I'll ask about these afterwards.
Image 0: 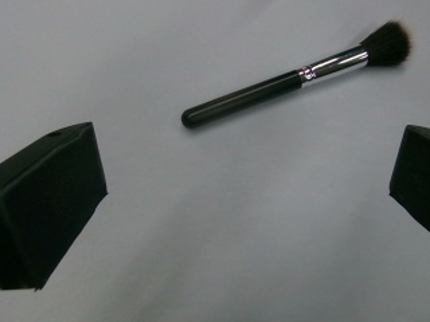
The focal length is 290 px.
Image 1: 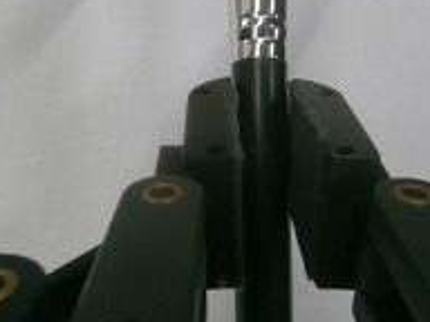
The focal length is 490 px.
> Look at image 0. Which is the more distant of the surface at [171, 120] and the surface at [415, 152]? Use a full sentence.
When the surface at [171, 120] and the surface at [415, 152] are compared by camera distance, the farther is the surface at [171, 120].
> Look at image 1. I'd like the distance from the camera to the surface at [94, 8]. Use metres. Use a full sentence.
Seen from the camera, the surface at [94, 8] lies at a depth of 0.185 m.
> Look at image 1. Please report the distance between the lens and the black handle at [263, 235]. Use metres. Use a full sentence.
The z-distance from the camera to the black handle at [263, 235] is 0.098 m.
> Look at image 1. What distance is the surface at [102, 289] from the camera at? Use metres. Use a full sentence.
Looking through the camera, the surface at [102, 289] is about 0.058 m away.
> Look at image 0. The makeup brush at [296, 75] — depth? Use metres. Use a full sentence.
The distance between the camera and the makeup brush at [296, 75] comes out to 0.172 m.
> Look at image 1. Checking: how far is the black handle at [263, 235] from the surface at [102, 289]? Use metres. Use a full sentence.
Going straight from the black handle at [263, 235] to the surface at [102, 289] covers 0.047 m.
